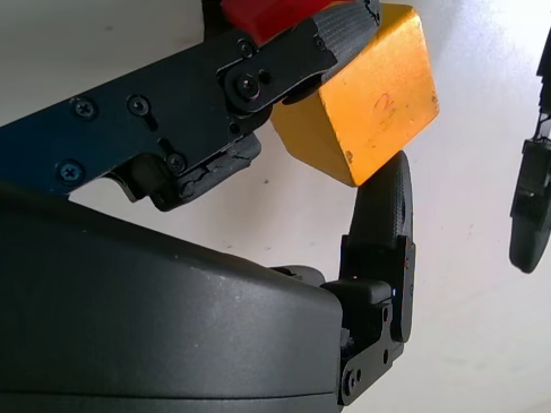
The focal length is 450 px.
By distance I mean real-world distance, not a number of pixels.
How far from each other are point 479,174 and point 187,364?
33.0 centimetres

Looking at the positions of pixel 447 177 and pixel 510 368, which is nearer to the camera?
pixel 447 177

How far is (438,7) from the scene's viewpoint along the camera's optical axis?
0.26 m

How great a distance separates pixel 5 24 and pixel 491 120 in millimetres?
302

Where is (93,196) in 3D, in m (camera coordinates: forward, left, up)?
(0.243, 0.097, 0.006)

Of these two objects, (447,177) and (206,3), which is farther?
(447,177)

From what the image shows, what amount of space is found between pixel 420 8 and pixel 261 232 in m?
0.17

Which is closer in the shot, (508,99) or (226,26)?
(226,26)

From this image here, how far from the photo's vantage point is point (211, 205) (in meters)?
0.28

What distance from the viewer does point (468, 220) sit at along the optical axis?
1.200 ft

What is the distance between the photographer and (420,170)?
0.32 m

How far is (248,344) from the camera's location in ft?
0.24

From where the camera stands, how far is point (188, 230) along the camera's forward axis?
0.29 m

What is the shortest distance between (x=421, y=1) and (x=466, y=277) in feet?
0.86

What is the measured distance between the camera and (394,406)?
0.49 meters

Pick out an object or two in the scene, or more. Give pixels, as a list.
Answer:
- yellow block (368, 106)

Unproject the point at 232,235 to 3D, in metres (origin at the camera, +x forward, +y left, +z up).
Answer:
(0.304, 0.029, -0.020)

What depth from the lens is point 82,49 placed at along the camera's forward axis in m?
0.21
